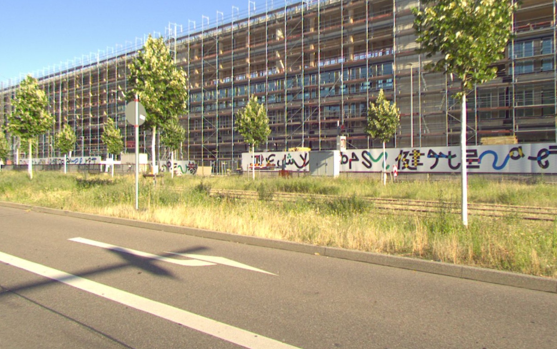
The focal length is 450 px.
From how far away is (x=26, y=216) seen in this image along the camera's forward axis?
41.0ft

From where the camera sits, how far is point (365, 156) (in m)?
41.9

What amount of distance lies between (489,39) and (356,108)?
4266 centimetres

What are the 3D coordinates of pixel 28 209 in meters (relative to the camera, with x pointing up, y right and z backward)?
(-1.00, -7.42, -13.48)

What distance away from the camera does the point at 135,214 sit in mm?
10521

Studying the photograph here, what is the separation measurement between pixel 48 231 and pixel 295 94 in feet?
157

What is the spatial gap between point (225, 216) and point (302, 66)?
2126 inches

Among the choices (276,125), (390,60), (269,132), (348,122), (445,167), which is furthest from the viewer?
(276,125)

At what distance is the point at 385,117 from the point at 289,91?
29.8m

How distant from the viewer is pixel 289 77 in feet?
181

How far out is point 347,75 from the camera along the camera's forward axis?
167 feet

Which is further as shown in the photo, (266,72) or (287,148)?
(266,72)

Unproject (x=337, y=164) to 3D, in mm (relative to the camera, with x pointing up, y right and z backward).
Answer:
(691, 4004, -30892)

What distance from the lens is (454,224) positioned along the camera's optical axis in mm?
8779

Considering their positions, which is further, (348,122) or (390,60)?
(348,122)

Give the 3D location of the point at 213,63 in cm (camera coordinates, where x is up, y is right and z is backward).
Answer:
(1569, -942, -6533)

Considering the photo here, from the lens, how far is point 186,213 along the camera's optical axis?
1069cm

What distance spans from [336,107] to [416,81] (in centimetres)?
1056

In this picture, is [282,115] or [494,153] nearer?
[494,153]

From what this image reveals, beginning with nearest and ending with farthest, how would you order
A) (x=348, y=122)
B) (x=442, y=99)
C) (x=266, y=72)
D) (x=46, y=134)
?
(x=46, y=134)
(x=442, y=99)
(x=348, y=122)
(x=266, y=72)

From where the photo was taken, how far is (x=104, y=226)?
10.2 metres

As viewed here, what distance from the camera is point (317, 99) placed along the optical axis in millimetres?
53713

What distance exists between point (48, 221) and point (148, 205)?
8.29 ft
